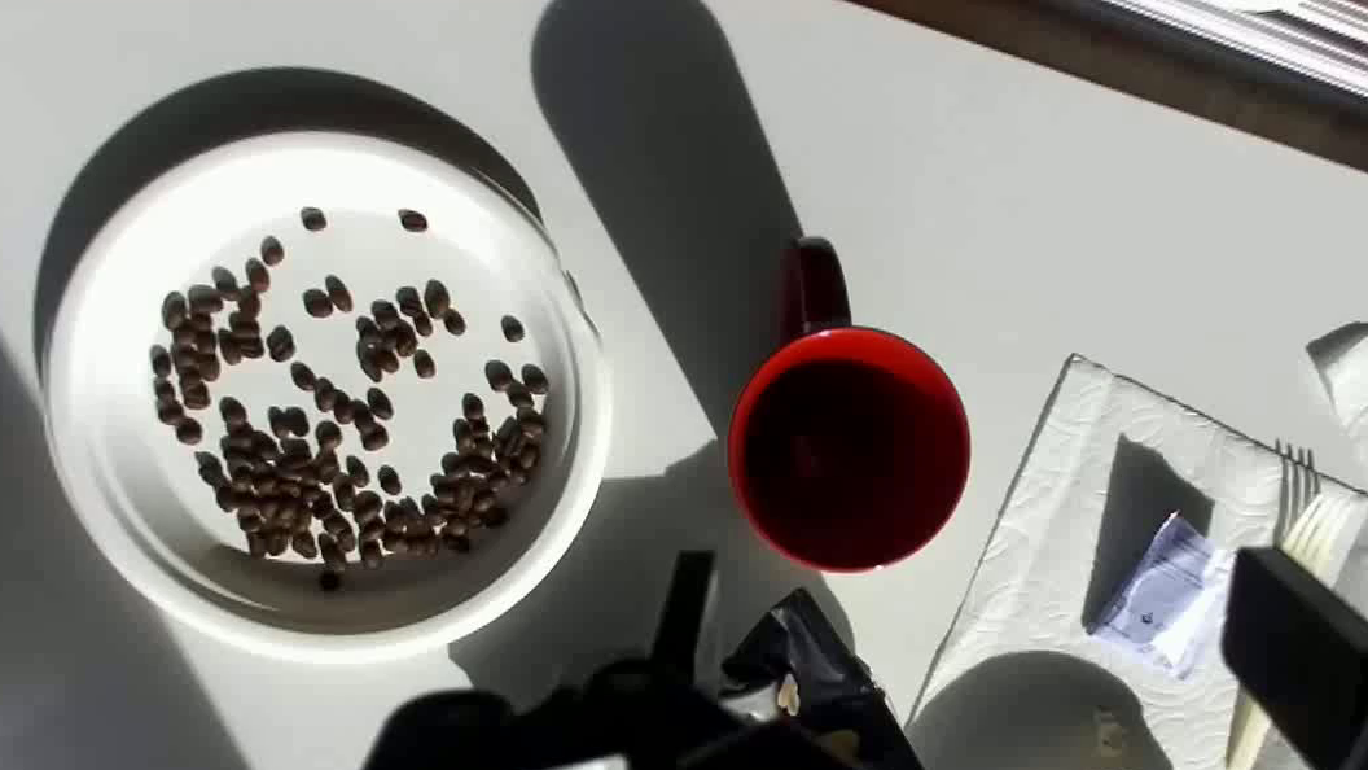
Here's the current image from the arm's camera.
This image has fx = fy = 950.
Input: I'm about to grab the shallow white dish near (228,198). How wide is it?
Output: 22.3 centimetres
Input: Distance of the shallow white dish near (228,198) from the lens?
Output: 39.2 centimetres
